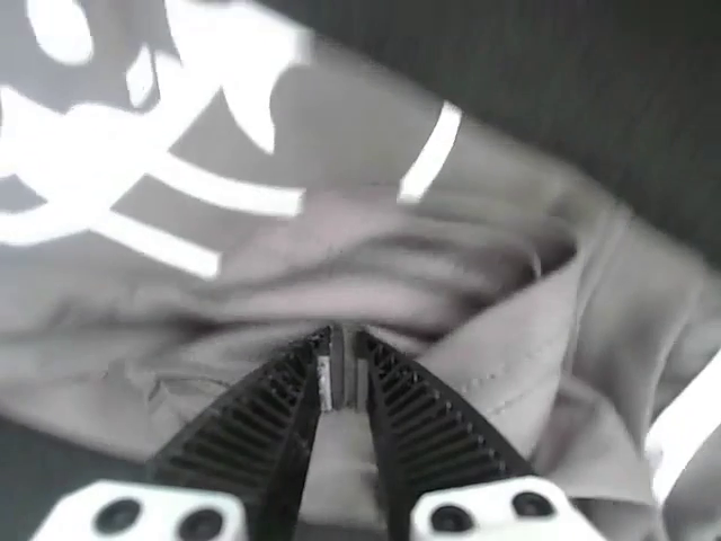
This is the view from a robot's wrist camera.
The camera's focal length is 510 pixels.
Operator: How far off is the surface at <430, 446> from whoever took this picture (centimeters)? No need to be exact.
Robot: 9cm
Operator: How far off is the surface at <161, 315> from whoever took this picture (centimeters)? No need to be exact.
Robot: 15cm
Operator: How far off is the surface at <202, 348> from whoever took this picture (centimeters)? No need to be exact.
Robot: 15cm
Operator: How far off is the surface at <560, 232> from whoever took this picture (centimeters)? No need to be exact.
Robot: 14cm
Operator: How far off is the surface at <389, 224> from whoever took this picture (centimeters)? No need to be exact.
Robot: 14cm
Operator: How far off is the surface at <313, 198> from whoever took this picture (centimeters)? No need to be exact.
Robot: 14cm
